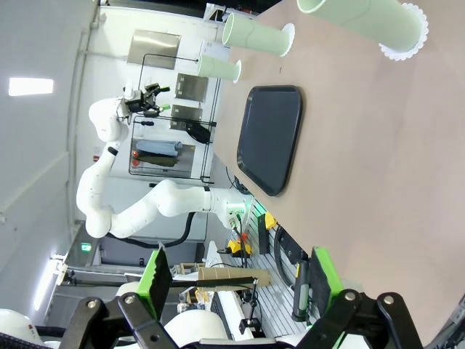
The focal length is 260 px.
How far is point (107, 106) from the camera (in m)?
0.877
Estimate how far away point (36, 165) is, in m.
2.523
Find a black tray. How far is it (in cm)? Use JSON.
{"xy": [273, 107], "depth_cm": 67.1}
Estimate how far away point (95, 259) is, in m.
4.288
